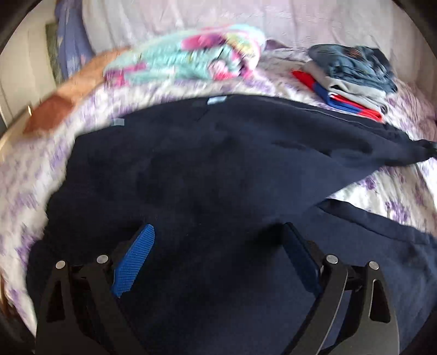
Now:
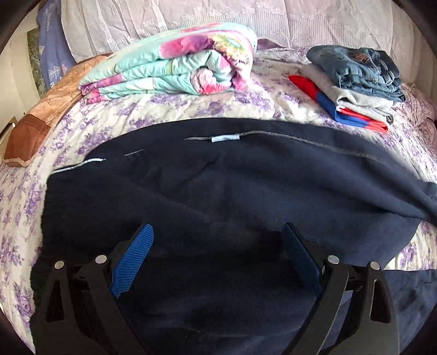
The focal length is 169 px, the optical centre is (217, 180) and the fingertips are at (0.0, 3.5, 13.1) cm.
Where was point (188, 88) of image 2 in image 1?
[204, 75]
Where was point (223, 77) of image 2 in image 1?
[233, 67]
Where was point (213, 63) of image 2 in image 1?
[225, 55]
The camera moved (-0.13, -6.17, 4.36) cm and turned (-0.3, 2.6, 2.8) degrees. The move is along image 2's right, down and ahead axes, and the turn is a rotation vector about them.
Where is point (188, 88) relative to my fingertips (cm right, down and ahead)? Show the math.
Match in image 1: (204, 75)
Lens distortion: too large to triangulate
Estimated depth ~ 26.3 cm
Right of the camera ~ -5.1 cm
Down from the camera ~ -16.1 cm
From the fingertips = (right, down, depth) - fingertips = (-5.1, -16.1, 26.3) - (0.0, 3.5, 13.1) = (-5.1, -19.6, 13.2) cm
Would the fingertips close on that exact spot? no
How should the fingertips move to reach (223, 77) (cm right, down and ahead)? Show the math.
Match in image 1: (233, 67)
Lens distortion: too large to triangulate
Estimated depth ~ 25.5 cm
Right of the camera ~ 1.1 cm
Down from the camera ~ -17.9 cm
From the fingertips = (right, down, depth) - fingertips = (1.1, -17.9, 25.5) - (0.0, 3.5, 13.1) = (1.1, -21.4, 12.4) cm
Would the fingertips close on that exact spot? no
